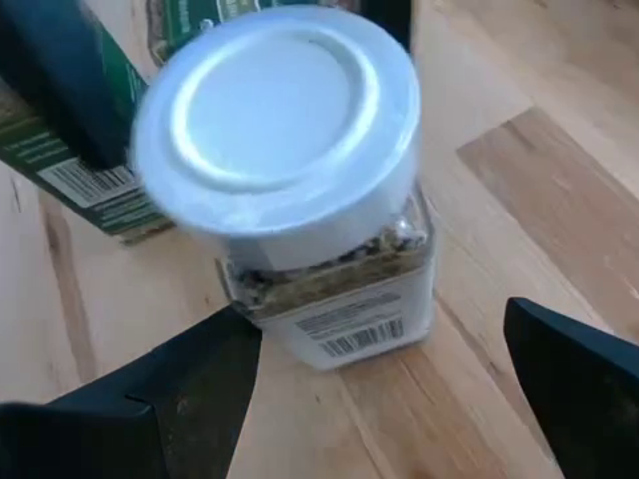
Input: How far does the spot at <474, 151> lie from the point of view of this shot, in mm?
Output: 181 mm
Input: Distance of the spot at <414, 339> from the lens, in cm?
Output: 14.5 cm
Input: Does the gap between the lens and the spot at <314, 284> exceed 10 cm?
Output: no
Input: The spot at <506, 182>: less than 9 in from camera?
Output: yes
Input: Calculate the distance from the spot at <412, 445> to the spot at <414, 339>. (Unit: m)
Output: 0.034 m
